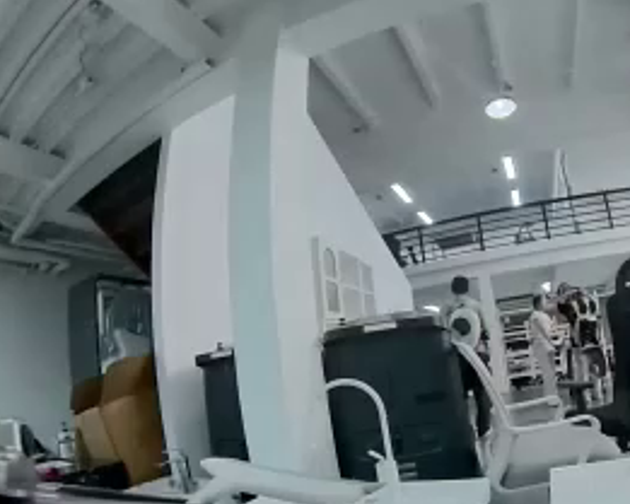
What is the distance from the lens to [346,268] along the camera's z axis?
325.5cm

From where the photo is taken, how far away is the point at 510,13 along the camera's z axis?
432.4 centimetres

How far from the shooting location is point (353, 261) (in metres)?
3.43

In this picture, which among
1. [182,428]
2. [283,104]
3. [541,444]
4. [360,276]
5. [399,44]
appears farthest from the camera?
[399,44]

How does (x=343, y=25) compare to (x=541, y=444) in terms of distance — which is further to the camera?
(x=343, y=25)

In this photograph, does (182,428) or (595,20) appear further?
(595,20)

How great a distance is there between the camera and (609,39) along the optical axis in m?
3.99

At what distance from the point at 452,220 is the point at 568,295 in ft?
10.67

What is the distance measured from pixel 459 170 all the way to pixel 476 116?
1013mm

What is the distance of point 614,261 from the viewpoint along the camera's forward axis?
15.299 feet

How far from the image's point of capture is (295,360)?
1251mm

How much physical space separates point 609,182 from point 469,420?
601.7cm

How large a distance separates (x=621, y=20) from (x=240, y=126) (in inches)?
219.01

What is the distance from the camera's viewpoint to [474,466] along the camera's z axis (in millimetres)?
1144

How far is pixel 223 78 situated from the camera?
194.4 centimetres

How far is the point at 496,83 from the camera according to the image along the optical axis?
5647 mm

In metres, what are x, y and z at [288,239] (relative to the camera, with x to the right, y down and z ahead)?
(-0.095, -0.044, 1.394)

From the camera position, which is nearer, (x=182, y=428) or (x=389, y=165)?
(x=182, y=428)

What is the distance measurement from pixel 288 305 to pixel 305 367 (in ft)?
0.74

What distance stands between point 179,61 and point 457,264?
18.261 feet

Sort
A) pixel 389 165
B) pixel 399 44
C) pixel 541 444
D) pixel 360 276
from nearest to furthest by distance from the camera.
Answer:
pixel 541 444
pixel 360 276
pixel 399 44
pixel 389 165

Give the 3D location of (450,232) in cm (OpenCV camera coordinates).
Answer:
(250.4, -43.4, 667.3)

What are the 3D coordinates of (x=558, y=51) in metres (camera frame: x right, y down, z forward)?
(3.397, -3.378, 4.614)
